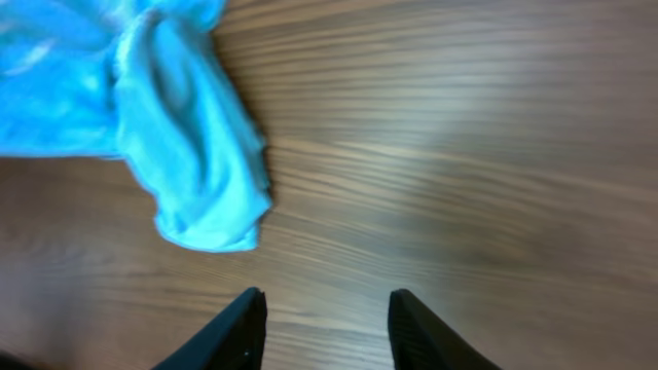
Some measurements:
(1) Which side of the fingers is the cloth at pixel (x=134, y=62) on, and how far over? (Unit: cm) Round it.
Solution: left 15 centimeters
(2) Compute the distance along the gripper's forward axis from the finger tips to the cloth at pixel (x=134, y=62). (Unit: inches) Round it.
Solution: approximately 8 inches
